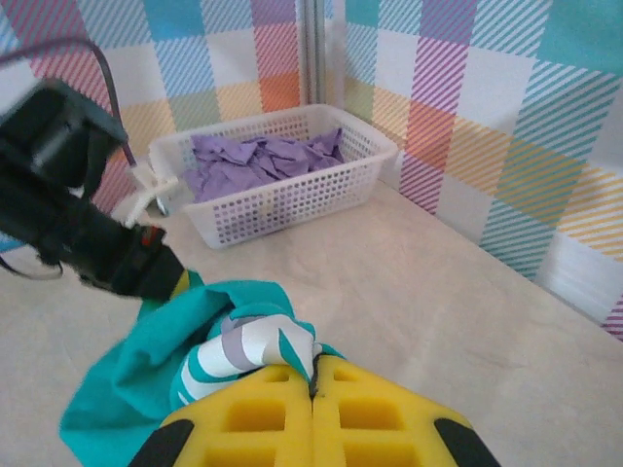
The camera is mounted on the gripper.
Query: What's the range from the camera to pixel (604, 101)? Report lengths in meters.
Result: Roughly 0.366 m from the viewpoint.
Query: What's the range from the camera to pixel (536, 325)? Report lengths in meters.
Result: Roughly 0.436 m from the viewpoint.
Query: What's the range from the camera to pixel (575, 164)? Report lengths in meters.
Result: Roughly 0.407 m from the viewpoint.
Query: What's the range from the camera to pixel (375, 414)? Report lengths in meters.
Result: Roughly 0.071 m from the viewpoint.
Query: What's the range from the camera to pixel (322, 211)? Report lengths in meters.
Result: Roughly 0.609 m from the viewpoint.
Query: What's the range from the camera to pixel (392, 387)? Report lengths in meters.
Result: Roughly 0.074 m from the viewpoint.
